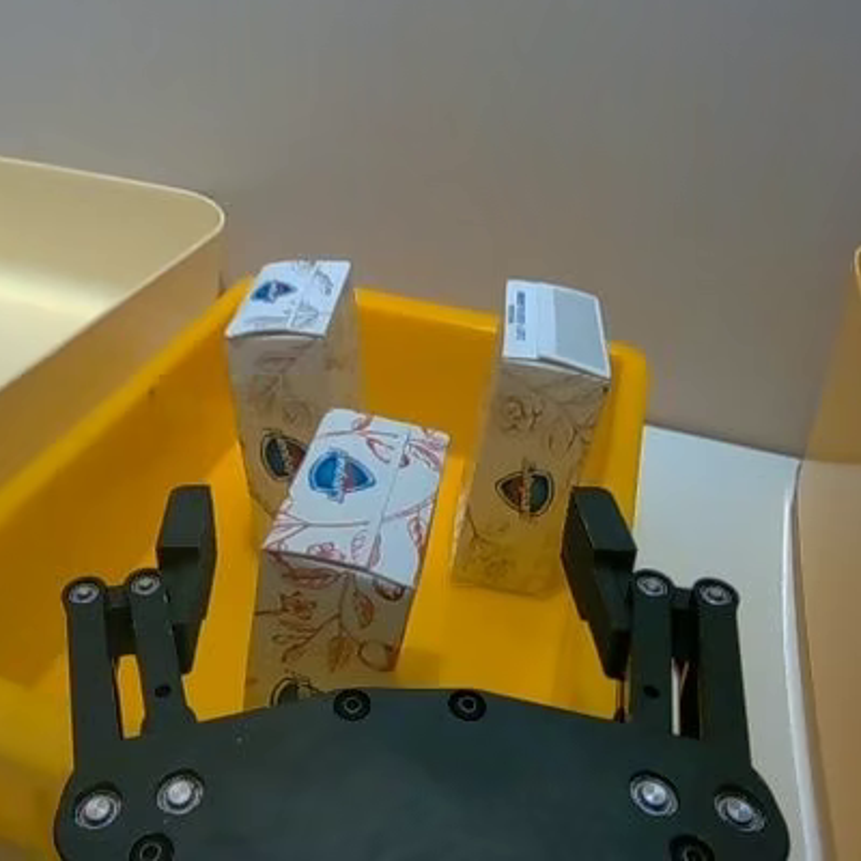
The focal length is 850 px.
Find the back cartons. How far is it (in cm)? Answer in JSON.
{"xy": [534, 433], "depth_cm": 27.8}
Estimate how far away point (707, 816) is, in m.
0.104
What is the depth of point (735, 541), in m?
0.354
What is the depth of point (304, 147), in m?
0.432
